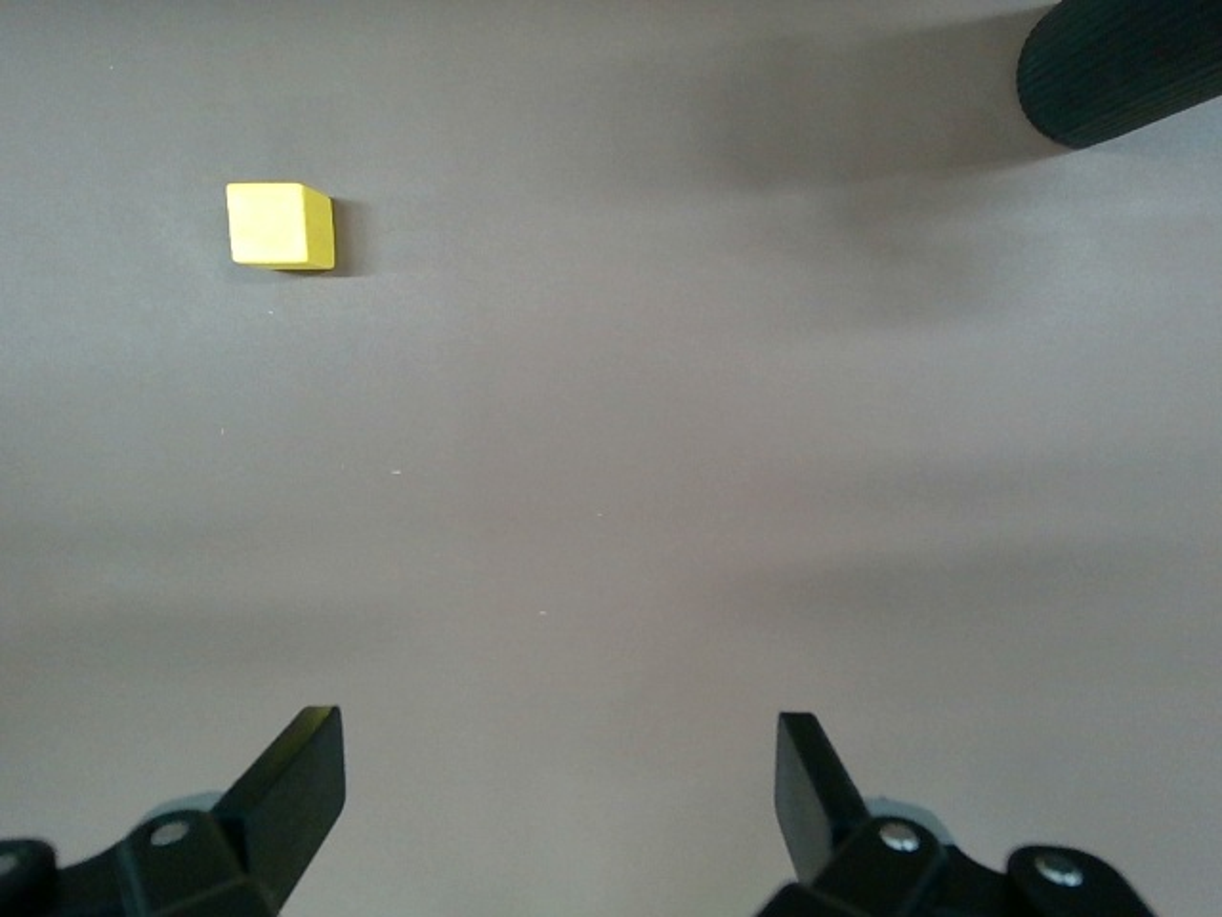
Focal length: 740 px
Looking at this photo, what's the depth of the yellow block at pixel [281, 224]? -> ~46.6 centimetres
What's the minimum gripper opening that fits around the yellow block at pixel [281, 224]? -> ~6.4 centimetres
